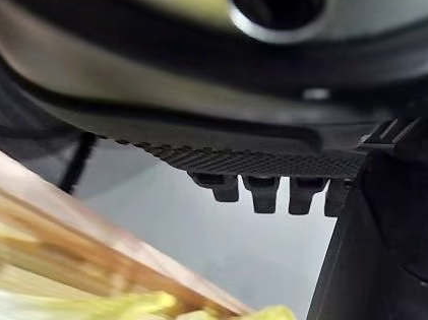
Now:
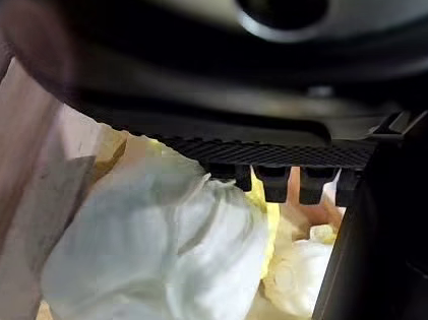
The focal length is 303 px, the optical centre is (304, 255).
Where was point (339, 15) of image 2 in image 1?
on the gripper
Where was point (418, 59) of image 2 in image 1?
on the gripper
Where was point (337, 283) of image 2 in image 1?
on the gripper
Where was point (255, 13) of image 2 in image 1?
on the gripper
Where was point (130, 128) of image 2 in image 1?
on the gripper
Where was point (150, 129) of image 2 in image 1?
on the gripper
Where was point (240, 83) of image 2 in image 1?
on the gripper
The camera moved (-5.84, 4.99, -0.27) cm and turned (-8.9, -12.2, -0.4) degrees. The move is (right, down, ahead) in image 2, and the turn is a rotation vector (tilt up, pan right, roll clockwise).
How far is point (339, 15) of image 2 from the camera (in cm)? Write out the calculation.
Same point in image 1: it moves with the camera, so can't triangulate
Depth by eye ≈ 3.6 cm
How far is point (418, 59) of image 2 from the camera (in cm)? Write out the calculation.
Same point in image 1: it moves with the camera, so can't triangulate
Depth by eye ≈ 4.0 cm
